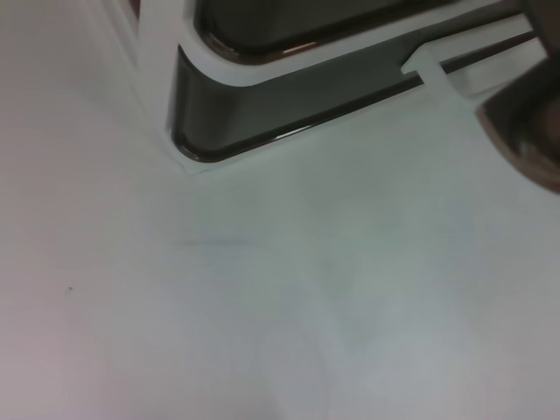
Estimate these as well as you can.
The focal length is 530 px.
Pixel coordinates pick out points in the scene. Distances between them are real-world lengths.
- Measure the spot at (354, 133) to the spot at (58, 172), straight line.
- Close to 14.8 centimeters.
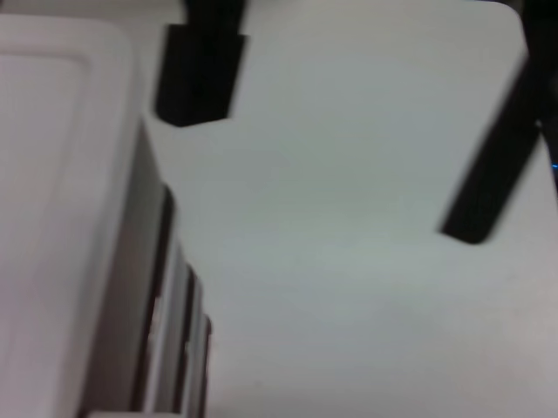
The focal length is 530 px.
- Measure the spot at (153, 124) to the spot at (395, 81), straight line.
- Close to 24.9 centimeters.
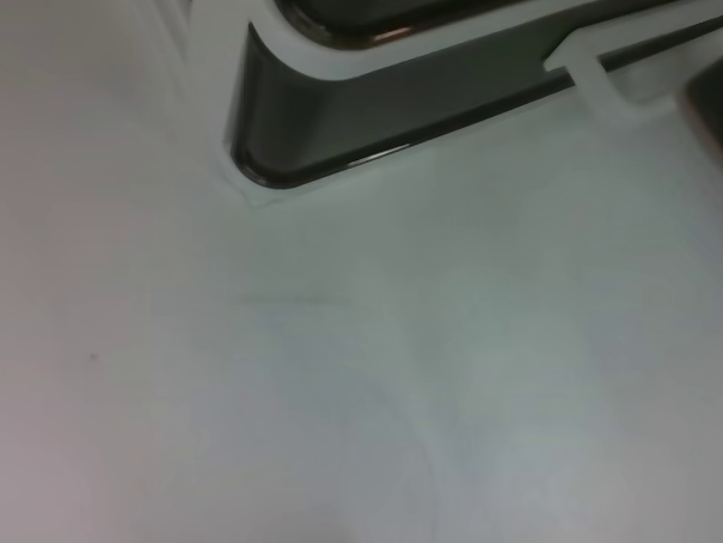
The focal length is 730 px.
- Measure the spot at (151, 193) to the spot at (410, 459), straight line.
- Close to 13.4 centimeters.
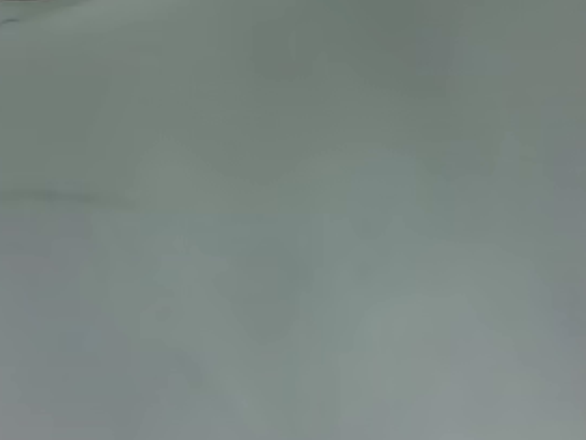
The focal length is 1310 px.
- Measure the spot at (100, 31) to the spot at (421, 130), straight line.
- Close to 7.1 centimeters.
